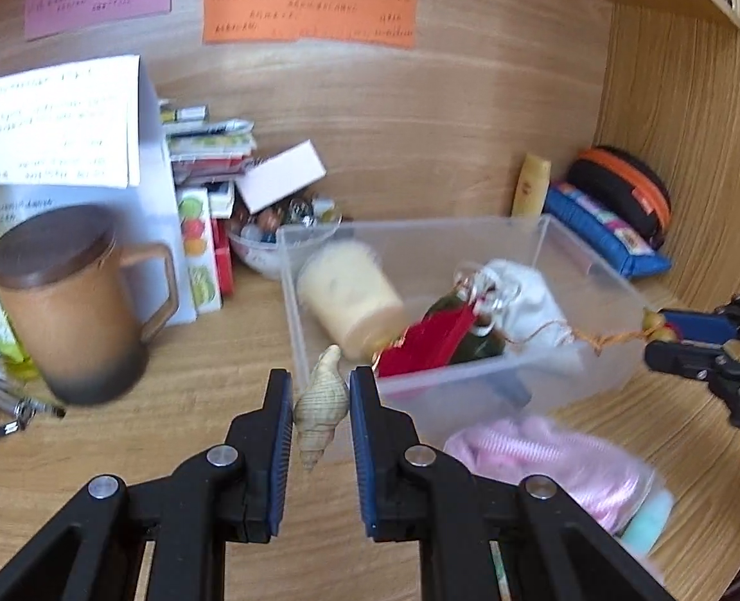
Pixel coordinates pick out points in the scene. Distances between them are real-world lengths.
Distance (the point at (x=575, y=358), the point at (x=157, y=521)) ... 227 mm.
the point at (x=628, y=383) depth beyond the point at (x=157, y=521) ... 226 mm.
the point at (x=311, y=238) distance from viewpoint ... 294 mm.
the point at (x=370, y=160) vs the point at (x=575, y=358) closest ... The point at (x=575, y=358).
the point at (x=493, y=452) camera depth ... 198 mm.
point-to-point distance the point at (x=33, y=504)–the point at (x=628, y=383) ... 449 mm.
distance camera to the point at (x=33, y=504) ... 146 mm.
